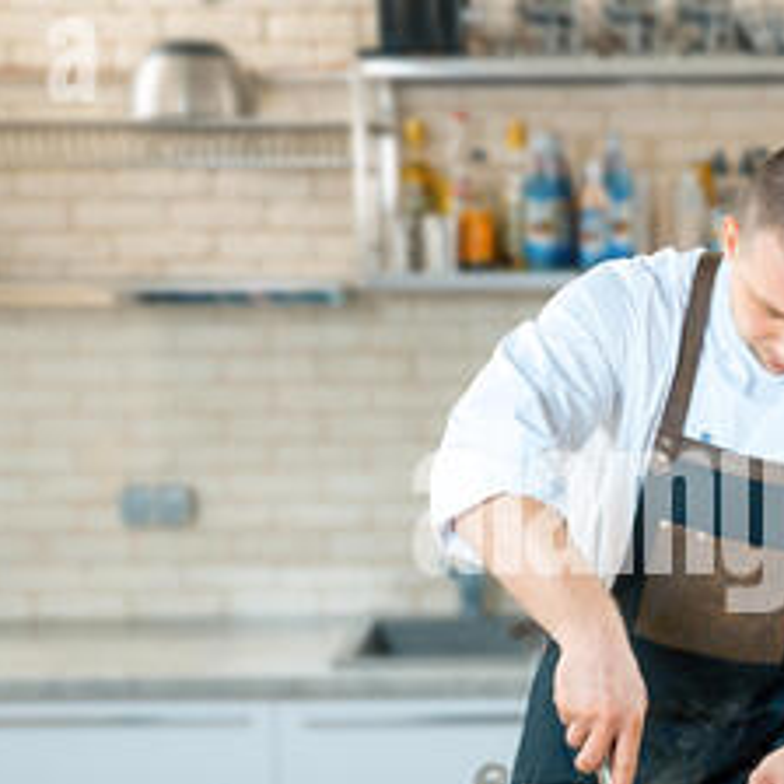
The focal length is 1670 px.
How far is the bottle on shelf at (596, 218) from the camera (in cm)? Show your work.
Opposite edges: (594, 156), (593, 265)
Physical size ≈ 28.3 cm
Apparent size = √((594 − 593)² + (265 − 156)²) = 109 px
Depth = focal length × physical size ÷ apparent size = 1670 × 28.3 ÷ 109 = 433.6 cm
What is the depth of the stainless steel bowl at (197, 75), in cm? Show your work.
Opposite edges: (130, 94), (248, 94)
Physical size ≈ 29.7 cm
Apparent size = 248 − 130 = 118 px
Depth = focal length × physical size ÷ apparent size = 1670 × 29.7 ÷ 118 = 420.3 cm
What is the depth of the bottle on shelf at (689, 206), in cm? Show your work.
Opposite edges: (691, 165), (691, 247)
Physical size ≈ 21.4 cm
Apparent size = 247 − 165 = 82 px
Depth = focal length × physical size ÷ apparent size = 1670 × 21.4 ÷ 82 = 435.8 cm
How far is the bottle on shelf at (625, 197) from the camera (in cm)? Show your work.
Opposite edges: (617, 139), (626, 257)
Physical size ≈ 31.2 cm
Apparent size = √((626 − 617)² + (257 − 139)²) = 118 px
Depth = focal length × physical size ÷ apparent size = 1670 × 31.2 ÷ 118 = 441.6 cm
